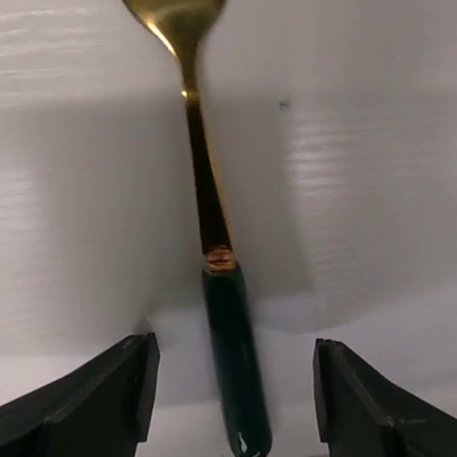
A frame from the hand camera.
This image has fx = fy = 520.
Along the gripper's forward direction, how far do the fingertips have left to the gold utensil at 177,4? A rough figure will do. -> roughly 1 in
